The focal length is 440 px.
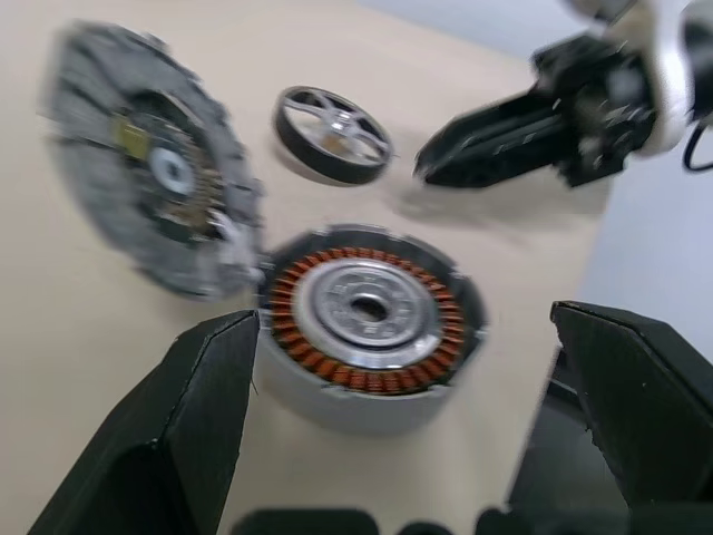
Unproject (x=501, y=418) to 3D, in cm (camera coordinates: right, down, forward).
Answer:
(5.4, 5.5, 16.2)

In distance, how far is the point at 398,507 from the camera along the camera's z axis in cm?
13.2

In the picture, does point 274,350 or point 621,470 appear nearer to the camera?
point 621,470

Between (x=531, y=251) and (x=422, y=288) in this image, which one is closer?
(x=422, y=288)

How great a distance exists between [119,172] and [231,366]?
2.55 inches

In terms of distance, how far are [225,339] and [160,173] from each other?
7.0cm

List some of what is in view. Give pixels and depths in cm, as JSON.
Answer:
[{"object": "rotor", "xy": [373, 323], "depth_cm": 15.5}]

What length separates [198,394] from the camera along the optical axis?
0.224 ft

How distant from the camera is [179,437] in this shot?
0.061 meters

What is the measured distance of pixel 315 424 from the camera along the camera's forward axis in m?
0.145

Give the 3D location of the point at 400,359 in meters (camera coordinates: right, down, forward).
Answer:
(0.014, 0.029, 0.144)

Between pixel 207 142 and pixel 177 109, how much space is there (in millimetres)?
14

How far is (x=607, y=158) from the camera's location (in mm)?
204

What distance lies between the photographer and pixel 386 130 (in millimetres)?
317

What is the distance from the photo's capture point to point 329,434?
0.471 feet

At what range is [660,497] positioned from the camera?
67 mm

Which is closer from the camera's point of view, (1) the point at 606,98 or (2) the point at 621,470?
(2) the point at 621,470

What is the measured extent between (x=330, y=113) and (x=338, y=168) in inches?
2.05
